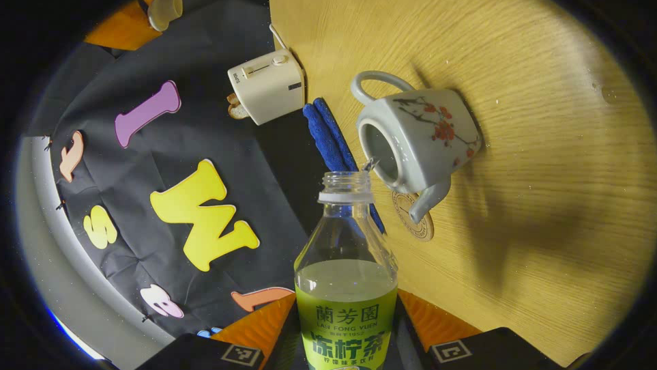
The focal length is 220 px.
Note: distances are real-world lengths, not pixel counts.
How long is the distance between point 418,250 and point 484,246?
0.544ft

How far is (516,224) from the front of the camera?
10.7 cm

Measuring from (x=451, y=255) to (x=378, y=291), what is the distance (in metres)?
0.181

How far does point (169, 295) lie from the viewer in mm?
633

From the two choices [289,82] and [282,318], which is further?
[289,82]

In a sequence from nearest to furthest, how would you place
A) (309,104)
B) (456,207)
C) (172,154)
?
(456,207), (309,104), (172,154)

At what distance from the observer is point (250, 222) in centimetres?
61.9

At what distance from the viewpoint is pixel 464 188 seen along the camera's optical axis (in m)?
0.153

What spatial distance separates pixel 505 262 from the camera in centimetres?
12.5

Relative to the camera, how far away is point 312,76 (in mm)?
369

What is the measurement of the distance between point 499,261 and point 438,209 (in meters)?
0.092

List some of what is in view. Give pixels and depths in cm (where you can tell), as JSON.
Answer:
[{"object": "round coaster", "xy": [415, 222]}, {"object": "pale teapot", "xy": [424, 135], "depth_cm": 9.9}, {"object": "clear water bottle", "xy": [346, 295]}]

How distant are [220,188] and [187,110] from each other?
31.2 centimetres

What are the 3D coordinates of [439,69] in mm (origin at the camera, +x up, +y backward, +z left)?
(90, -112, -71)

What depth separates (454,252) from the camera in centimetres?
20.6

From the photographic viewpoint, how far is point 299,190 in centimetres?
62.3

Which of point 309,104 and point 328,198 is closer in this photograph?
point 328,198

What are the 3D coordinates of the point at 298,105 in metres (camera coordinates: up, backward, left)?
(0.232, -0.524, 0.079)
